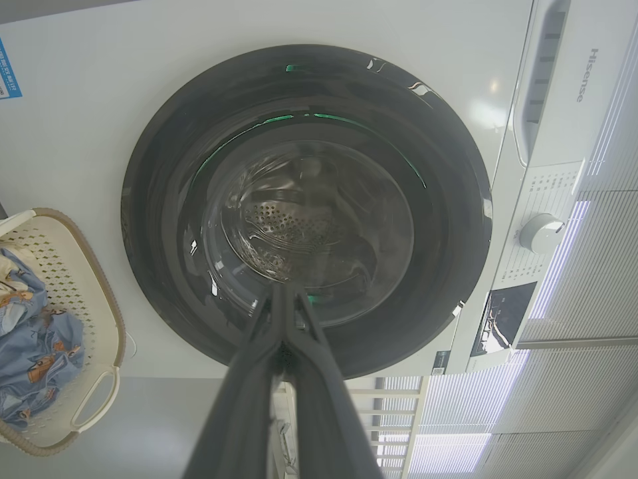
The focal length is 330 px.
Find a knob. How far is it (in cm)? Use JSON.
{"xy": [539, 233], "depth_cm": 43.6}
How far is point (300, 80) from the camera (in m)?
0.339
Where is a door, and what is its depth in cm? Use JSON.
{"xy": [465, 200], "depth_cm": 38.9}
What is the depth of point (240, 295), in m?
0.540
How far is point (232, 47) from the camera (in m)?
0.342
